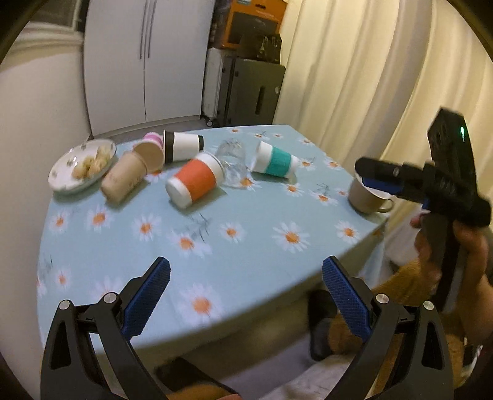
Q1. Counting the teal-sleeved cup near (276, 160) and the orange-sleeved cup near (193, 181), how many lie further right in the image than the orange-sleeved cup near (193, 181): none or one? Format: JSON
A1. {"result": "one"}

Q2. Would nudging the camera leftward bring the brown paper cup near (125, 176) closer to the middle of the view? Format: JSON
A2. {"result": "yes"}

Q3. If a gripper meant to grasp the leftmost of the orange-sleeved cup near (193, 181) or the tan mug in the image slipped onto the other one, which did it end up grasping? Format: JSON
A3. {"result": "the tan mug"}

Q4. Swinging the camera left or right would put the tan mug farther from the centre of view. Which is it? Format: JSON
A4. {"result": "left"}

